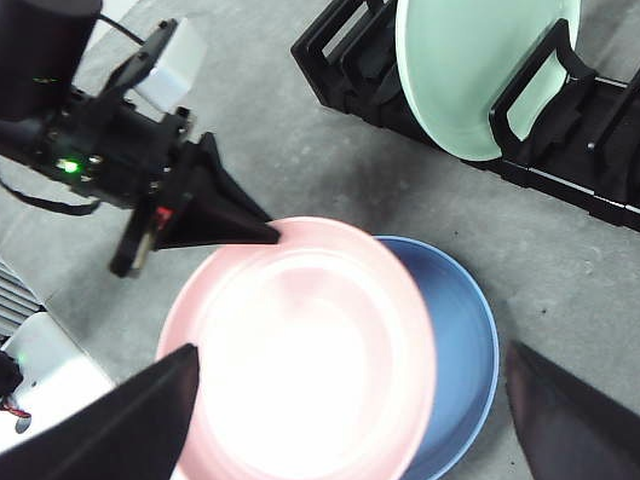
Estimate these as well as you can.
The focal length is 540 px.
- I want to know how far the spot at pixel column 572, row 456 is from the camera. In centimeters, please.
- 9 centimeters
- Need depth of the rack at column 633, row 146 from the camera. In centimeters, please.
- 40 centimeters
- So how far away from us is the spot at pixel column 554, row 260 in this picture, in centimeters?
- 40 centimeters
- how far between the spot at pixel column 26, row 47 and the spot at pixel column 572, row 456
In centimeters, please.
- 27 centimeters
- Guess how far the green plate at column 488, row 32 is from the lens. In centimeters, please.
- 42 centimeters
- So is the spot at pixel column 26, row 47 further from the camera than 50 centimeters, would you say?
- no
